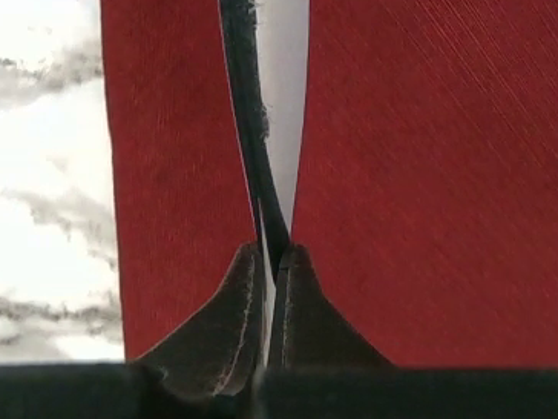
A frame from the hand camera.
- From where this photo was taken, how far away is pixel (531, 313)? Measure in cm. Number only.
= 23.2
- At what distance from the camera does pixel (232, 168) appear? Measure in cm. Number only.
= 19.1
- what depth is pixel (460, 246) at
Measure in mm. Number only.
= 213
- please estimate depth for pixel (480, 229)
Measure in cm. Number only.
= 21.0
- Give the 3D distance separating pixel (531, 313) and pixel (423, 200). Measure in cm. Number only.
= 7.2
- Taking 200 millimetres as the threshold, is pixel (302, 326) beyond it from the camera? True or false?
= false
